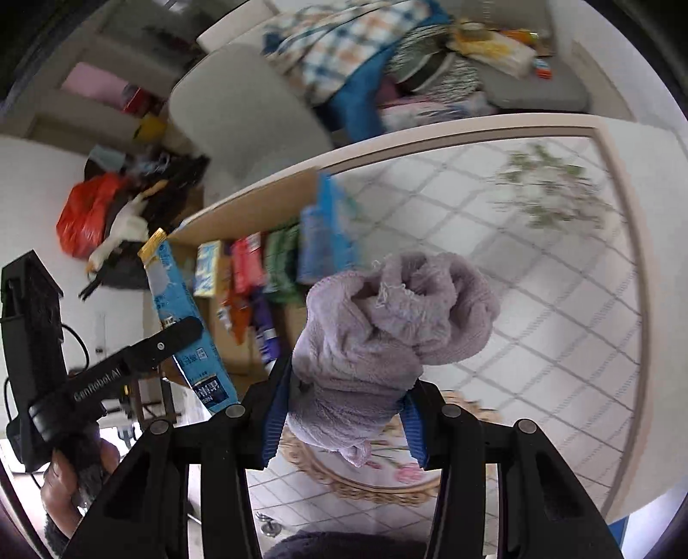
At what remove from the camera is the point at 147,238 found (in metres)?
1.273

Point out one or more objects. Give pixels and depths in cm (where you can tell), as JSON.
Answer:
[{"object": "bunched lilac fleece cloth", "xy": [387, 327], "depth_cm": 8.6}, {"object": "red bag", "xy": [86, 211]}, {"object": "patterned table", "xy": [559, 301], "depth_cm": 22.7}, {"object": "grey chair", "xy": [241, 112], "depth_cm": 60.7}]

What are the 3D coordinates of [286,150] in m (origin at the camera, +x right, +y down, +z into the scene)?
(-0.181, -0.466, 0.772)

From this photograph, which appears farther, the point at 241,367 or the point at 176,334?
the point at 241,367

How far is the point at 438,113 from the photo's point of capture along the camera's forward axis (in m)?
0.666

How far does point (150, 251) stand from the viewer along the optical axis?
170 millimetres

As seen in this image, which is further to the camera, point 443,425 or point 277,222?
point 277,222

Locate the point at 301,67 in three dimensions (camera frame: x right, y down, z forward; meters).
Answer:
(-0.116, -0.653, 0.559)

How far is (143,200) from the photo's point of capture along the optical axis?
4.251 ft

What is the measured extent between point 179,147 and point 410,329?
9.577 feet

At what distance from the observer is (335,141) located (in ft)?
2.497

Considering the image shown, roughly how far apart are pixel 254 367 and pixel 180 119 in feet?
2.495

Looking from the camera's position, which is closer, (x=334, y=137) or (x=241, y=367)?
(x=241, y=367)

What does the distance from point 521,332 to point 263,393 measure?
281 millimetres

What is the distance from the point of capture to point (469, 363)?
0.270m

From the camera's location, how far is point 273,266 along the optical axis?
329 millimetres

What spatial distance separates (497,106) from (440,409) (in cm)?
86.2

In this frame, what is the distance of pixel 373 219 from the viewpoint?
0.334 metres
